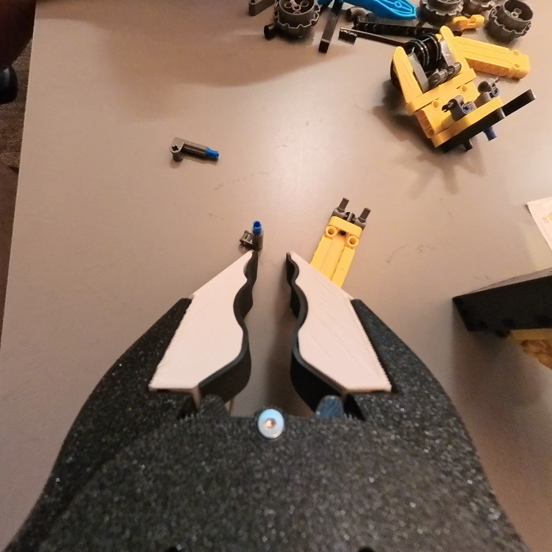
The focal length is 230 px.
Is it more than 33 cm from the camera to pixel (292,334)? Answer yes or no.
No.
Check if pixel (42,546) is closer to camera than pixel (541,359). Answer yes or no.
Yes.
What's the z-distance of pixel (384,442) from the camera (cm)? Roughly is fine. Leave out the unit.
5
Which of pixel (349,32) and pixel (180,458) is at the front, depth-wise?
pixel (180,458)
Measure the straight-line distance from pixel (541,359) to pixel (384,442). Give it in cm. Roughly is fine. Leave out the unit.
16
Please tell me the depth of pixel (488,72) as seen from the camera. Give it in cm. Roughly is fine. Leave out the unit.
22
